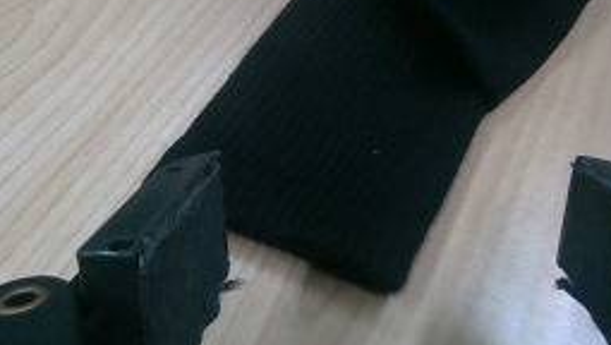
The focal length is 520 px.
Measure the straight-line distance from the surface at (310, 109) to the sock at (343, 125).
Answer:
11 millimeters
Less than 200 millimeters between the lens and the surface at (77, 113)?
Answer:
Yes
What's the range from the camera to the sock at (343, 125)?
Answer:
149 millimeters
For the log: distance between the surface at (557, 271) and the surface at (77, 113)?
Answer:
141 millimeters
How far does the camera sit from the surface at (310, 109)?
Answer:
152 millimeters
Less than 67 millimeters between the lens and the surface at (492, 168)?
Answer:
No
